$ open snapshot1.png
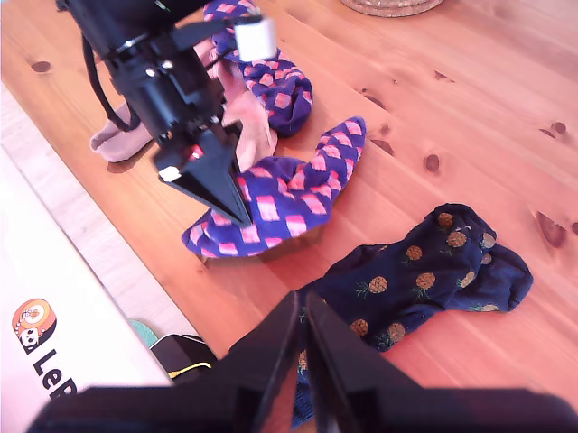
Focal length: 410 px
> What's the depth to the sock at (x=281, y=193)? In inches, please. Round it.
It's roughly 14 inches from the lens.
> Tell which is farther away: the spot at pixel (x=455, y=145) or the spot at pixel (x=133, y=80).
I think the spot at pixel (x=455, y=145).
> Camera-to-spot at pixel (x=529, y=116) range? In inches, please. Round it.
18 inches.
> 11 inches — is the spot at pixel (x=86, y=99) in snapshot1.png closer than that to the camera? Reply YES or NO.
NO
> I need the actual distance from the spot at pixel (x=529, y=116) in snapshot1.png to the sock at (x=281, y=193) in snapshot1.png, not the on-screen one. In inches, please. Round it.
Somewhere around 13 inches.
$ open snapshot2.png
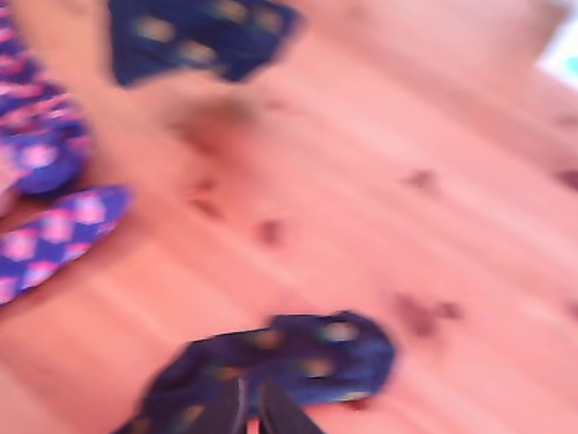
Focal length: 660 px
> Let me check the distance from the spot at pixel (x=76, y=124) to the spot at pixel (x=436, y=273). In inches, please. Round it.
Looks like 12 inches.
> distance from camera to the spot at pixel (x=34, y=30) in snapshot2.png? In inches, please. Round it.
Depth: 24 inches.
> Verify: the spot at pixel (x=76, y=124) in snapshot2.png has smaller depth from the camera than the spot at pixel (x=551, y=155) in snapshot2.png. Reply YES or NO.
YES
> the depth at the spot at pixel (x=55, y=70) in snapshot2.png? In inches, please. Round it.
Somewhere near 23 inches.
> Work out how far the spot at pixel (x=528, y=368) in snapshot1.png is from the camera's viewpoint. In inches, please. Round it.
Its depth is about 13 inches.
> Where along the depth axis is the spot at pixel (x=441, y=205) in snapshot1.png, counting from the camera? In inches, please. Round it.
Depth: 16 inches.
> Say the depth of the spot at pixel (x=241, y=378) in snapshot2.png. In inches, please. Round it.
Its depth is about 16 inches.
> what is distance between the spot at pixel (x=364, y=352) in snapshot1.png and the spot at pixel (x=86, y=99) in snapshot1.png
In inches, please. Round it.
~22 inches
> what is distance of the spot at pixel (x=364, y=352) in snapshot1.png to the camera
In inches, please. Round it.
That's 4 inches.
